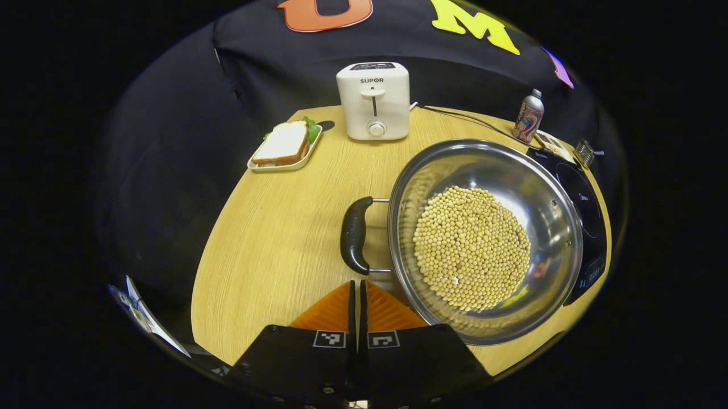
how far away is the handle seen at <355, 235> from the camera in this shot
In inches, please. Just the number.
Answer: 5.7
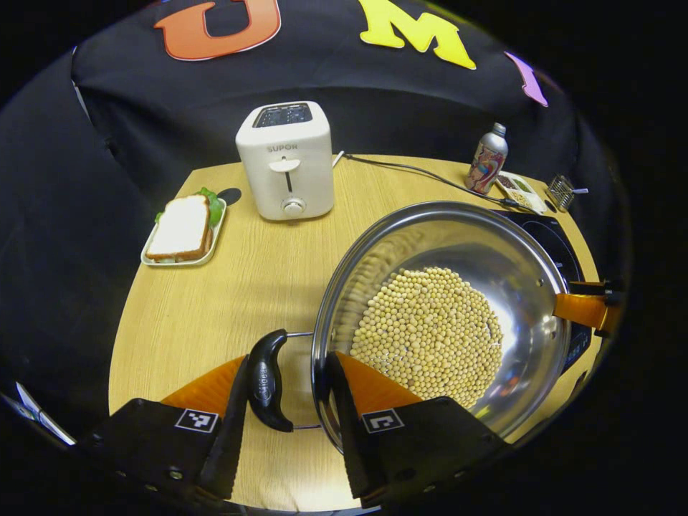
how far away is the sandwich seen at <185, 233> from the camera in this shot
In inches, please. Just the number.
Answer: 9.5
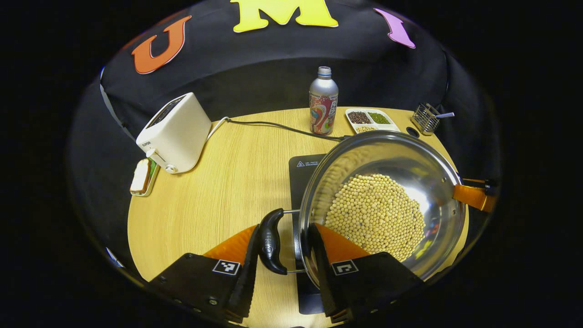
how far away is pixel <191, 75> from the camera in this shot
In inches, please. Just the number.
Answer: 12.0
